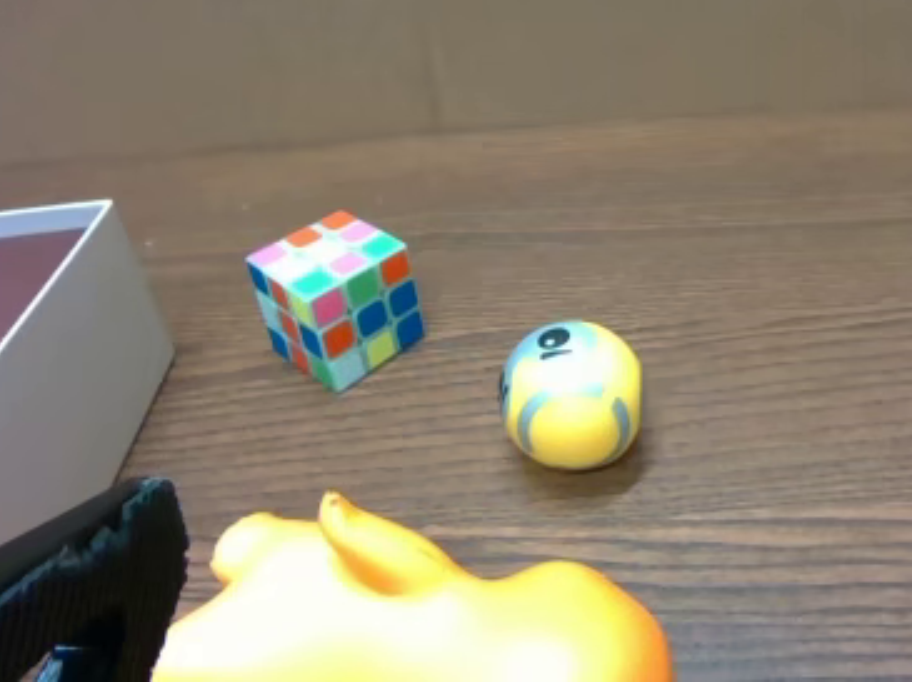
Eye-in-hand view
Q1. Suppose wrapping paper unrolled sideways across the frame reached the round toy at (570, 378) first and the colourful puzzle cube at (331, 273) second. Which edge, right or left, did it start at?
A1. right

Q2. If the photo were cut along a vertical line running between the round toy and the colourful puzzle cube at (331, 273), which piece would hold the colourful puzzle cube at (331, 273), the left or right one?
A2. left

